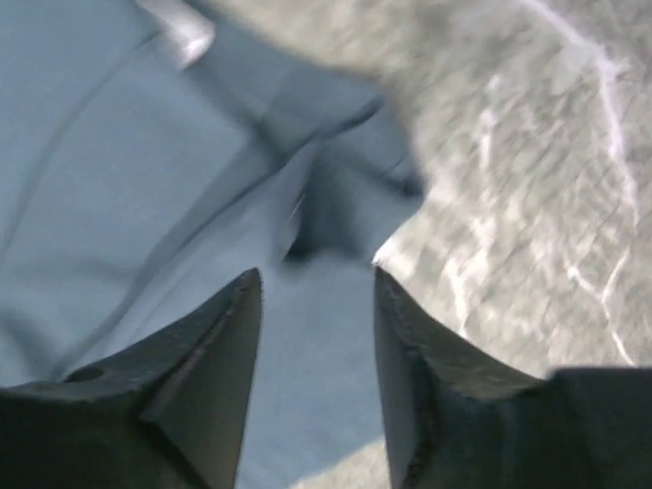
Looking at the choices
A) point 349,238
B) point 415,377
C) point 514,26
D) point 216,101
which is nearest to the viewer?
point 415,377

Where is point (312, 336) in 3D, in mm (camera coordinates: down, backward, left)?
(49, -272, 7)

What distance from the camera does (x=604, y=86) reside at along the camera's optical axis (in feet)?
0.68

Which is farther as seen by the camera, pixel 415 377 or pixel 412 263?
pixel 412 263

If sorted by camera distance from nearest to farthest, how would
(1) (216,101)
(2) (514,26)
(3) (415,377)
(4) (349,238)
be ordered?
(3) (415,377) → (2) (514,26) → (1) (216,101) → (4) (349,238)

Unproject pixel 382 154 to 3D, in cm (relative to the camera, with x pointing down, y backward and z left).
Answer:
(-4.0, -22.6, -2.5)

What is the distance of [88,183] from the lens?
0.24m

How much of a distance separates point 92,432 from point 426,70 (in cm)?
19.4

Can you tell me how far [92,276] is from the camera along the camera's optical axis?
26.4 cm

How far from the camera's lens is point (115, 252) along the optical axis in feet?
0.84

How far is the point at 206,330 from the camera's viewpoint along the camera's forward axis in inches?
3.90

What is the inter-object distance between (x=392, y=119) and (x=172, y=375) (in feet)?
0.55

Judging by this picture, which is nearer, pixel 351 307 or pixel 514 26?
pixel 514 26

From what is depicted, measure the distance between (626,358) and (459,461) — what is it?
10.06 inches

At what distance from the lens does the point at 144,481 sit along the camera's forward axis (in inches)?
2.56

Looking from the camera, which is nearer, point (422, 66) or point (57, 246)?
point (422, 66)

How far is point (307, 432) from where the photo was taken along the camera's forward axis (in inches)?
11.88

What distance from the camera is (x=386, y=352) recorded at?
111 millimetres

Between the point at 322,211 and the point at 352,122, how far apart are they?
0.04 metres

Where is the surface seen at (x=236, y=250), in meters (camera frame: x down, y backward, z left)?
(0.003, -0.252, 0.044)

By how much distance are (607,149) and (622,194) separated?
0.94 inches

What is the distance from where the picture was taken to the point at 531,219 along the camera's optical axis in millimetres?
234

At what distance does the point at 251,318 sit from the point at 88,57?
0.15 metres
